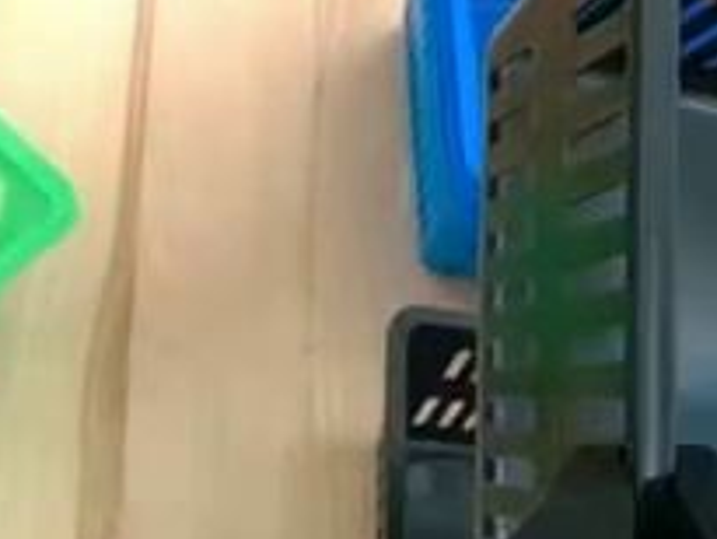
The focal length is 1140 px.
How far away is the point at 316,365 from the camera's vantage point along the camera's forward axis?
295 mm

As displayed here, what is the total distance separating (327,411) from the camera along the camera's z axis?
0.956ft

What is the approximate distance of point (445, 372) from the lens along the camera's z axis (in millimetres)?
256

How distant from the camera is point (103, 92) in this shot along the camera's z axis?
0.312m

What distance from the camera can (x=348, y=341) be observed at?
0.301m

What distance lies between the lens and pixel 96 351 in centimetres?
28.2

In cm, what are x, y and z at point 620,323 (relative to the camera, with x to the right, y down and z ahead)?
(2.5, 0.5, 10.6)

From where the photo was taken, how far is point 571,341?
116 mm

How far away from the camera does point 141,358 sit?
284 millimetres

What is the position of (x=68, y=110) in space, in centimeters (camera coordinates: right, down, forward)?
(-7.3, -4.1, 30.7)

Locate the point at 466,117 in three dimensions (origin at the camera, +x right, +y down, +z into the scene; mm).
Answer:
(26, -35, 258)

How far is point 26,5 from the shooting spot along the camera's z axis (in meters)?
0.316
